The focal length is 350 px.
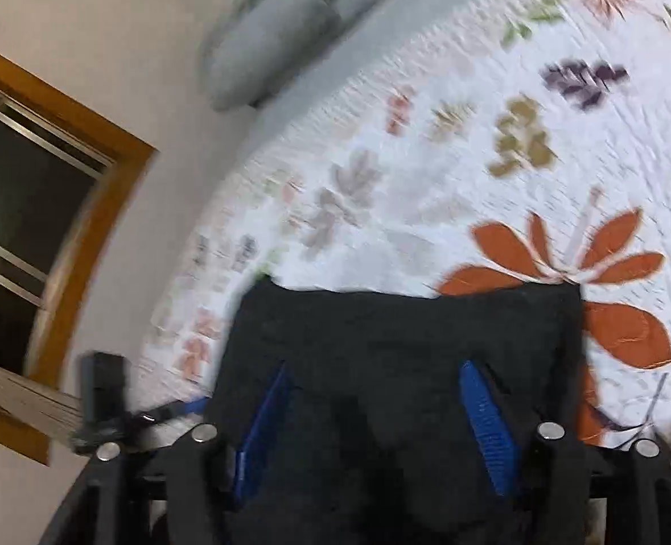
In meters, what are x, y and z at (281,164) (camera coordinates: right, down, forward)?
(-0.121, -0.233, 0.732)

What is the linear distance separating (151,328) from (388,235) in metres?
0.95

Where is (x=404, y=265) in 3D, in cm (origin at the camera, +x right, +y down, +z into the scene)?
(5.3, -0.5, 26.5)

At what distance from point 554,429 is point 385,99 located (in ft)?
1.68

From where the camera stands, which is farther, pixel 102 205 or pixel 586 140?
pixel 102 205

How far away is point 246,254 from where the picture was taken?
628mm

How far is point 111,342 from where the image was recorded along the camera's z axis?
134.3 centimetres

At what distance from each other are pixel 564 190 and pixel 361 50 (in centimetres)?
72.0

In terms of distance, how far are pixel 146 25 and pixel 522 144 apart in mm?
2312

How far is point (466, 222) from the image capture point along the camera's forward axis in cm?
22.8

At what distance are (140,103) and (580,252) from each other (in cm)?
203.3

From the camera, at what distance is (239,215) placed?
78.3cm

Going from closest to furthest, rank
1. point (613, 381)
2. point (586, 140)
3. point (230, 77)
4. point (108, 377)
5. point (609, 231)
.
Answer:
point (613, 381), point (609, 231), point (586, 140), point (108, 377), point (230, 77)

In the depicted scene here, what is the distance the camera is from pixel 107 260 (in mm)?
1384

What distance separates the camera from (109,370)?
0.32m

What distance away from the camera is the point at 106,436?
0.27 metres

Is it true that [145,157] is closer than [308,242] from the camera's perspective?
No

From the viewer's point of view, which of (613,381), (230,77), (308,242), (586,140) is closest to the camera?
(613,381)

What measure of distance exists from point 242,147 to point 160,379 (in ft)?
2.73

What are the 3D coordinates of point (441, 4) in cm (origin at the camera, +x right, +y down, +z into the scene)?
(18.0, -50.2, 48.9)

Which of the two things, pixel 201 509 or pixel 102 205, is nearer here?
pixel 201 509

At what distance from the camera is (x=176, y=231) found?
161.6cm

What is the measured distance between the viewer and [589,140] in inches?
6.37
